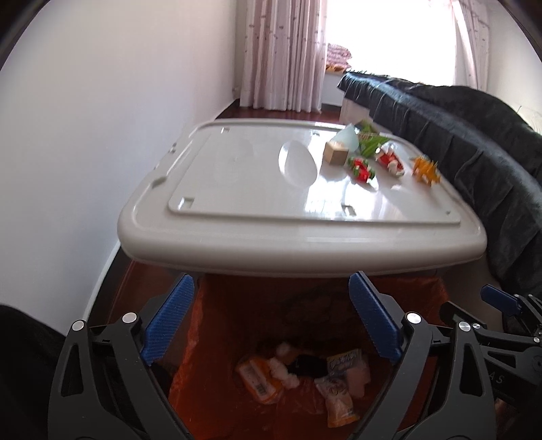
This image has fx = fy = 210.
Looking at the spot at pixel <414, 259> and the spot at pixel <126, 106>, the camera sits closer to the spot at pixel <414, 259>.
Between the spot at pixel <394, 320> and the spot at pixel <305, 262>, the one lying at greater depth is the spot at pixel <305, 262>.
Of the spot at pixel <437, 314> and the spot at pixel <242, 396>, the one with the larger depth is the spot at pixel <242, 396>.
